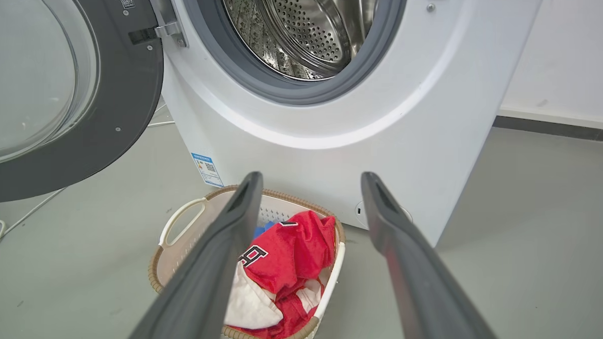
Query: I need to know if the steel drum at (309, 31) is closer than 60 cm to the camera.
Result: no
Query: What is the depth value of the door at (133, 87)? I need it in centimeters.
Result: 42.3
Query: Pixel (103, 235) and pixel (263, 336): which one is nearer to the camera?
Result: pixel (263, 336)
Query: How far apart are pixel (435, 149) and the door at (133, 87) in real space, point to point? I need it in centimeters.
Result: 50.1
